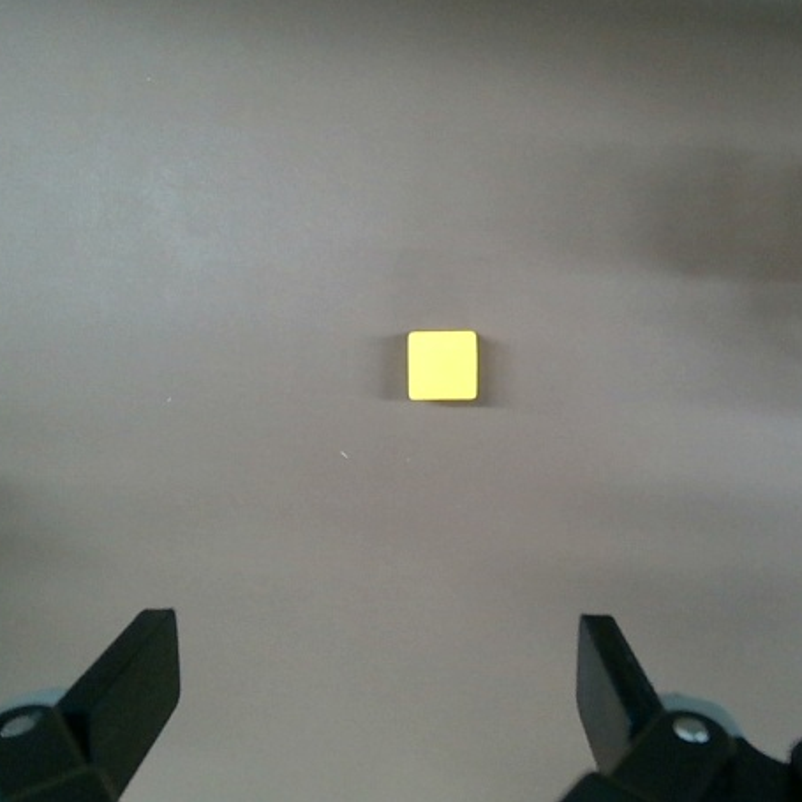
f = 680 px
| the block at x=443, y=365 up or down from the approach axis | up |
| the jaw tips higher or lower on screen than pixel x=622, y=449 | lower |
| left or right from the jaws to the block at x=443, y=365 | right |
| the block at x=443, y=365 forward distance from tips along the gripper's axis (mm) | 340 |
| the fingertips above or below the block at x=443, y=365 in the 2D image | below |
